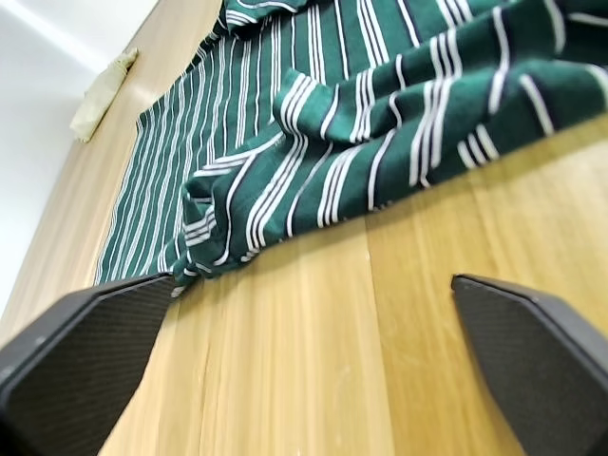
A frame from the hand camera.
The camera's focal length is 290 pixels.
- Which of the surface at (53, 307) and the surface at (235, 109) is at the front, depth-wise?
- The surface at (53, 307), by the look of it.
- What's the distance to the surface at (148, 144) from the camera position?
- Somewhere near 14.4 in.
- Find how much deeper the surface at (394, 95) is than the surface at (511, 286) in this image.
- Looks like 2.0 in.
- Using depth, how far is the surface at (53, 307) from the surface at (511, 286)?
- About 4.1 in apart.
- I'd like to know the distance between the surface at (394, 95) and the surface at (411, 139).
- Around 0.9 in.
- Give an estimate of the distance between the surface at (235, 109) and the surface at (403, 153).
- Close to 7.2 in.
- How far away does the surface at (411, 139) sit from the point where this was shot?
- The camera is 4.5 in from the surface at (411, 139).
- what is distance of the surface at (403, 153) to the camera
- It's roughly 4.5 in from the lens.
